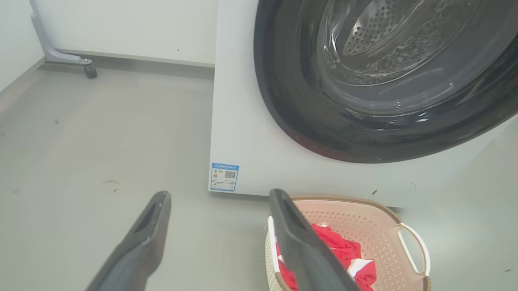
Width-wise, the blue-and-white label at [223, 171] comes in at 67mm.
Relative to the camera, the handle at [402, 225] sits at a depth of 510mm.
